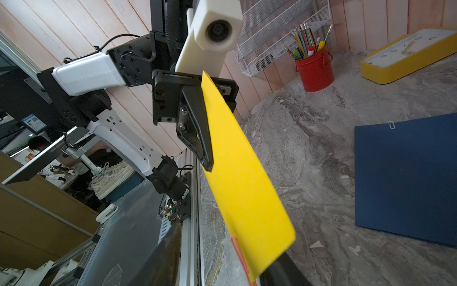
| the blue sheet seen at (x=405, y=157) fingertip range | 14.3 in |
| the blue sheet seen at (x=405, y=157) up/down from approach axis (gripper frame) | 2.2 in down |
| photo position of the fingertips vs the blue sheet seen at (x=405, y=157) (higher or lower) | lower |
